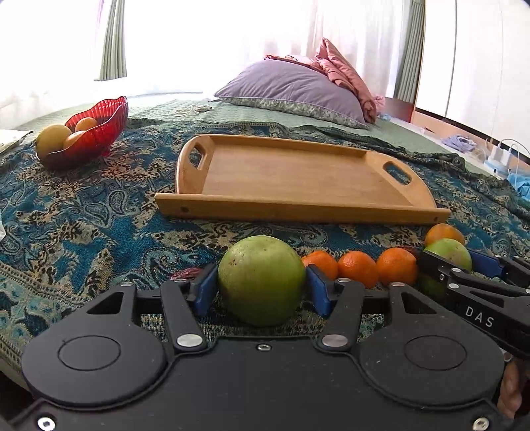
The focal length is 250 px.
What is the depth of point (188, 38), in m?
1.365
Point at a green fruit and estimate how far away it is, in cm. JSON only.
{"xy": [262, 274], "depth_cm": 12.9}
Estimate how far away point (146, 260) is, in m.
0.187
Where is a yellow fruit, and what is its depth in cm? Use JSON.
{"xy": [85, 123], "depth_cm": 37.9}
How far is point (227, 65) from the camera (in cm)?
150.6
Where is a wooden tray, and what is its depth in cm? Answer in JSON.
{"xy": [243, 177], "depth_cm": 33.9}
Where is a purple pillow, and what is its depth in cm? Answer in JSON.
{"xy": [269, 84], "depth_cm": 99.2}
